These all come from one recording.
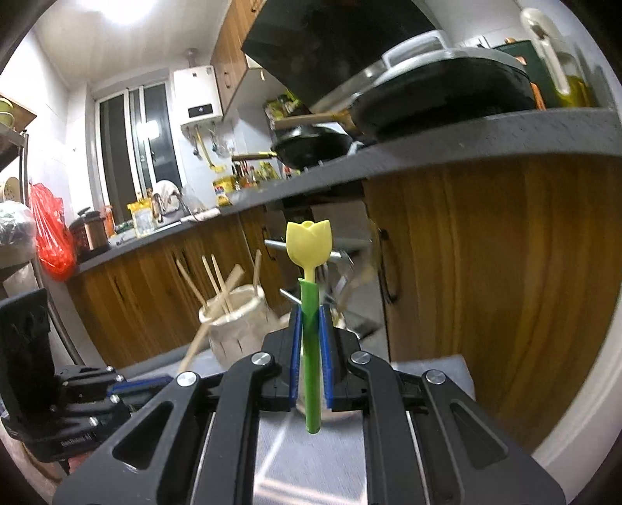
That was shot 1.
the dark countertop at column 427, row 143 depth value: 25cm
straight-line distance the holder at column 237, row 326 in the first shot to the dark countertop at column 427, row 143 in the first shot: 30cm
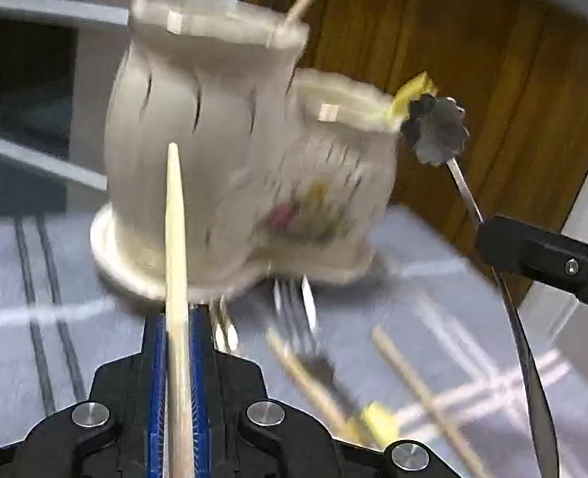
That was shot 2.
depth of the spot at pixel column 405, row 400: 24cm
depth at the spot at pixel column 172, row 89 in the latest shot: 18cm
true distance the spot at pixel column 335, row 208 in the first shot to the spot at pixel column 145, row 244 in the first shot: 111cm
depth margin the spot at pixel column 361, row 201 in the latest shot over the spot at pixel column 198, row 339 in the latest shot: 15cm
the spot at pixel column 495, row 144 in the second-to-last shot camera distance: 17cm
